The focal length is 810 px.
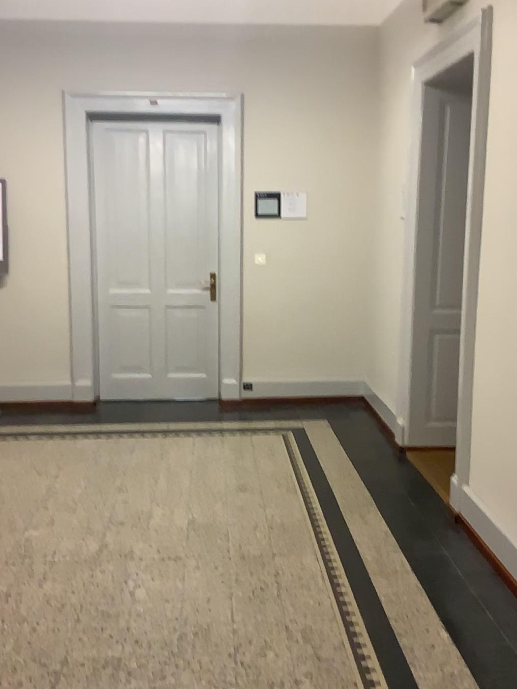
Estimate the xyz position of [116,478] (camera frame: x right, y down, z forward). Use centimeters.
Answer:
(-83, 78, 475)

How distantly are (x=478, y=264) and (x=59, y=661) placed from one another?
2.43 meters

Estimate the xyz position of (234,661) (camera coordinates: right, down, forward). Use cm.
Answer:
(-8, 110, 284)

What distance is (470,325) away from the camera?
3833 millimetres

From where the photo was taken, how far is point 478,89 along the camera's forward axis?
379cm

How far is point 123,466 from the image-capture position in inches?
195

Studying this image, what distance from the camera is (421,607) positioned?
10.6 feet

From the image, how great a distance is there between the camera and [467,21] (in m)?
3.96

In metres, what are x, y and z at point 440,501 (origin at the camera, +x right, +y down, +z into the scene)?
(0.99, 0.85, 4.44)

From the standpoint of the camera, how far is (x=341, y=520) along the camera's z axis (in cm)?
412

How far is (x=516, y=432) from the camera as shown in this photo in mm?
3420

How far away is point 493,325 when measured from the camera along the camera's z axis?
3722 mm

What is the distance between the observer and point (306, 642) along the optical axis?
2970mm
